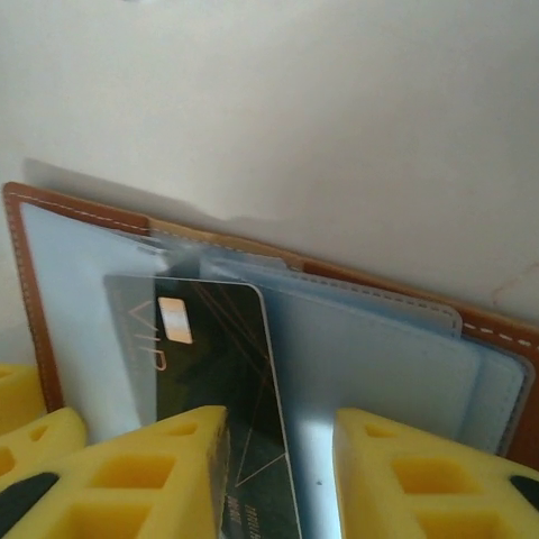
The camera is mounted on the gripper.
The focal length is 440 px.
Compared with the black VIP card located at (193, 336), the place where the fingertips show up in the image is lower.
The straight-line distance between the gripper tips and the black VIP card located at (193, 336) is 2.9 cm.
